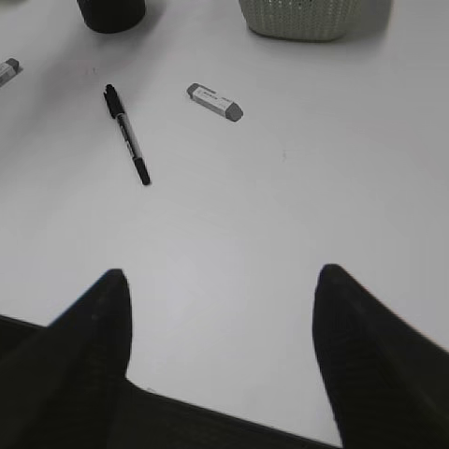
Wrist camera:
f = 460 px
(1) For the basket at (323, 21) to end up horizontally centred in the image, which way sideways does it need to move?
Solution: Left.
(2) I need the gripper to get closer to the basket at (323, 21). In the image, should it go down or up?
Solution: Up.
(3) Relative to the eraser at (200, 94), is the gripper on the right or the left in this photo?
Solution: Right.
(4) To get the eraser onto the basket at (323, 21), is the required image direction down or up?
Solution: Up.
